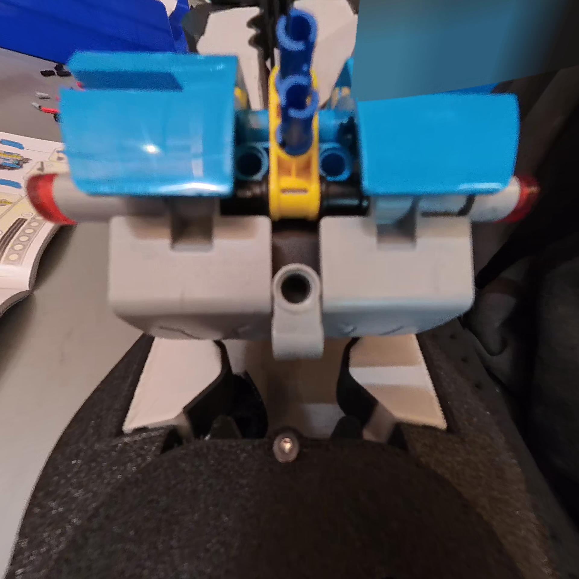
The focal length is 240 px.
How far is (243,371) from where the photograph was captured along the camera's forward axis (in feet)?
0.554

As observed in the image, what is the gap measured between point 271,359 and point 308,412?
0.045 meters

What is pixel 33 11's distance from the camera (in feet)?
1.002

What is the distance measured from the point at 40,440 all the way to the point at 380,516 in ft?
0.553

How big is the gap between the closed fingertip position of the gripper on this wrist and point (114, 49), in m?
0.448

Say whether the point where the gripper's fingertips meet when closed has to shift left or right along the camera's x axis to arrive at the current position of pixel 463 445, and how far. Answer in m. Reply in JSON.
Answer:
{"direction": "right", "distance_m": 0.040}

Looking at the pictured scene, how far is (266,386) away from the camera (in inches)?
6.69

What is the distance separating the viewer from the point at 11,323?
0.492 ft

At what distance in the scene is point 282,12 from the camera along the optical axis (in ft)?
0.410

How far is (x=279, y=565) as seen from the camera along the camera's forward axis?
0.038m

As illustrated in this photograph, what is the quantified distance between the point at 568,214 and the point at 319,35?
0.252 meters

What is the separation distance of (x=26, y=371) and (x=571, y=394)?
0.355m

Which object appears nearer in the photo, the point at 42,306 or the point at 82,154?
the point at 82,154

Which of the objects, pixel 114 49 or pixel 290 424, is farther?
pixel 114 49

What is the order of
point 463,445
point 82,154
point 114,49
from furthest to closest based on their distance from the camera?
1. point 114,49
2. point 463,445
3. point 82,154

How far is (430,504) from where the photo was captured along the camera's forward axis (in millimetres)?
44

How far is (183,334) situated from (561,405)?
26.8 centimetres

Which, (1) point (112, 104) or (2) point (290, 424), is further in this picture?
(2) point (290, 424)

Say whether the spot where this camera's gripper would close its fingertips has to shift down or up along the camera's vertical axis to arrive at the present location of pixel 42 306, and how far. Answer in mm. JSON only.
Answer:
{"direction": "down", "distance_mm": 26}

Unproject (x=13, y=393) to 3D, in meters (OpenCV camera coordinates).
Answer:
(-0.150, 0.056, 0.131)

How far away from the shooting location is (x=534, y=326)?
0.210 meters

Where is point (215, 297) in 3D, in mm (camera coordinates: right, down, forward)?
(-13, 1, 41)

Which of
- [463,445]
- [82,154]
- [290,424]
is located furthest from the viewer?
[290,424]

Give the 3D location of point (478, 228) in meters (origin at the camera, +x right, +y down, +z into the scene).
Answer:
(0.206, -0.066, 0.264)

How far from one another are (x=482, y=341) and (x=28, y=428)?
347 mm

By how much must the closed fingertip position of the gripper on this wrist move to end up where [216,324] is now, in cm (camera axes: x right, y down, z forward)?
(-1.4, 2.1, -10.4)

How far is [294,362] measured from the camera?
0.186 metres
